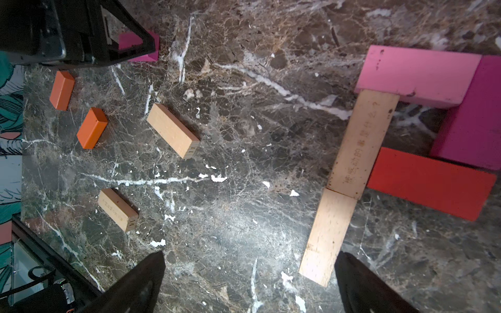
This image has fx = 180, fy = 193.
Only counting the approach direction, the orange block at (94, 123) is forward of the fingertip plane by 0.202 m.
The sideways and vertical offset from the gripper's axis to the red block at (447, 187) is 0.129 m to the right and 0.023 m up.
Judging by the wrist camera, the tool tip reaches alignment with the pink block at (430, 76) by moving up.
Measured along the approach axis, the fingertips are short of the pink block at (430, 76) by 0.064 m.
